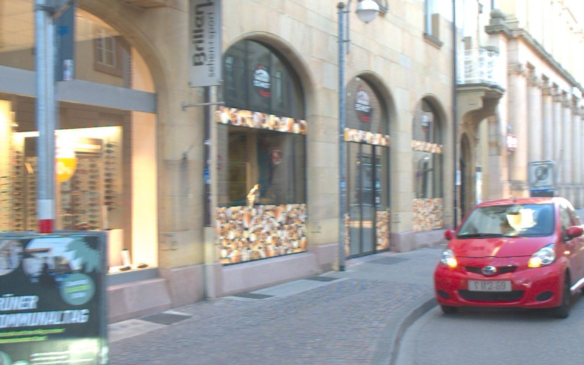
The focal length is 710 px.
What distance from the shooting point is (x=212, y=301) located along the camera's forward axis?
9.35 m

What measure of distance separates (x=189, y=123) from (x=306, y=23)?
3.83 m

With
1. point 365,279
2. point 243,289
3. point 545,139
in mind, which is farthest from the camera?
point 545,139

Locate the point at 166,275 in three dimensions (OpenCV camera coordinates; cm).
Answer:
(-158, 112, 891)

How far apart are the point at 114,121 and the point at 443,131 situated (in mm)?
12105

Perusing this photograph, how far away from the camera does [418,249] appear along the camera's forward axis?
17.0 metres

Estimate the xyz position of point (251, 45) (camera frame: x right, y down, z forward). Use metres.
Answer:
(-0.65, -2.09, 11.43)

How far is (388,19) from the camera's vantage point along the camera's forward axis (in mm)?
15468

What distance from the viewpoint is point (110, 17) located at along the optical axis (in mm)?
8032

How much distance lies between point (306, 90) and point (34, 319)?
30.4ft

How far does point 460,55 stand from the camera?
20.5 m

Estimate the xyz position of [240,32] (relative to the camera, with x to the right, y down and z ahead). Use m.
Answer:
(-0.75, -2.07, 10.27)

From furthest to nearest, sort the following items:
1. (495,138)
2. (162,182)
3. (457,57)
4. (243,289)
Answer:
(495,138) → (457,57) → (243,289) → (162,182)

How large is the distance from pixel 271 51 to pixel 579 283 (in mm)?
5782

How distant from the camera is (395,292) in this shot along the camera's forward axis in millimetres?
10556

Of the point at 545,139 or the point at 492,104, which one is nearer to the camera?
the point at 492,104

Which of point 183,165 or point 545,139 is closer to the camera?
point 183,165

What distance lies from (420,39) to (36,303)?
15016mm

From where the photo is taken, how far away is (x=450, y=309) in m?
9.31

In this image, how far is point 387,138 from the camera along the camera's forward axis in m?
15.9

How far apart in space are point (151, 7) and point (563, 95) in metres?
35.8

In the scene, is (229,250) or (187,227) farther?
(229,250)

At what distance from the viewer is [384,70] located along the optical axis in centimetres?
1521
